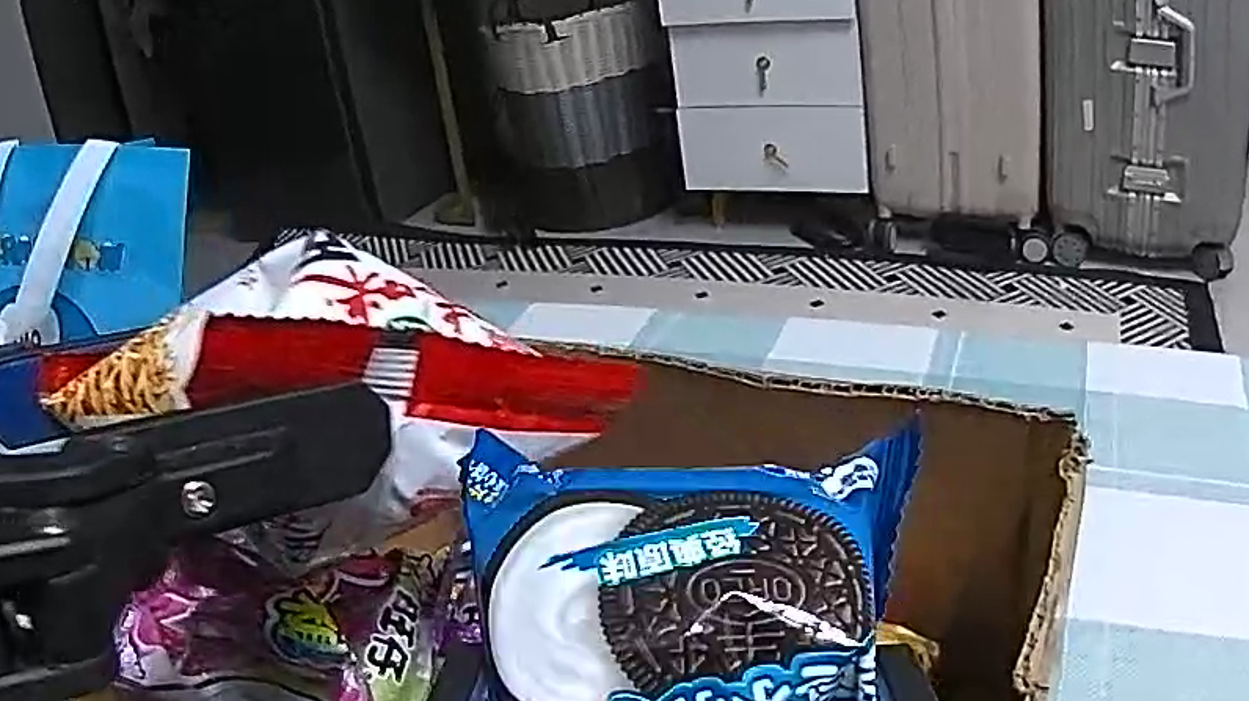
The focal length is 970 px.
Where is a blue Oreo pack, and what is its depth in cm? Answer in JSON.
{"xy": [683, 626], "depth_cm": 10.5}
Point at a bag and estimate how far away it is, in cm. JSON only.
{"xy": [65, 245], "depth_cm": 50.9}
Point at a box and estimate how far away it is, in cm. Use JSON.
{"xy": [989, 535], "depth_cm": 22.0}
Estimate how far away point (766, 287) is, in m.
1.595
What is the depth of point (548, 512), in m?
0.117
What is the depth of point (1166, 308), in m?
1.393
